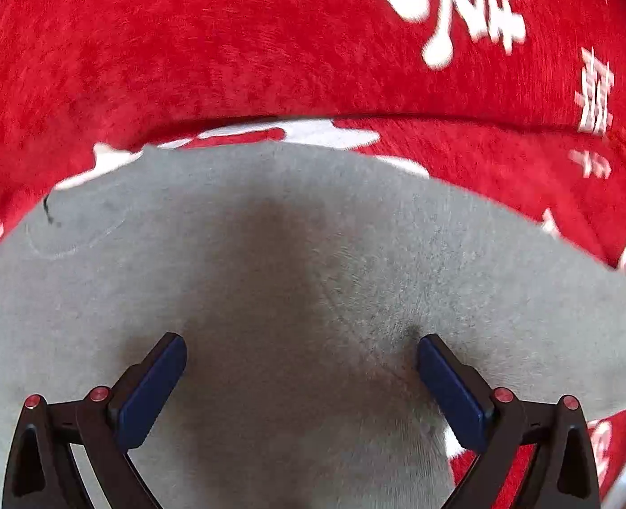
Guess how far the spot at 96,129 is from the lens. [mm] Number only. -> 162
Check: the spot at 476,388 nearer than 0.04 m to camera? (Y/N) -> N
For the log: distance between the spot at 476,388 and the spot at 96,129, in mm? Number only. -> 292
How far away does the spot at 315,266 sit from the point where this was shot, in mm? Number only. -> 130
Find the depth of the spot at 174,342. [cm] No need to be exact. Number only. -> 10
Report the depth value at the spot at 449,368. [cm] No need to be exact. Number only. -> 8
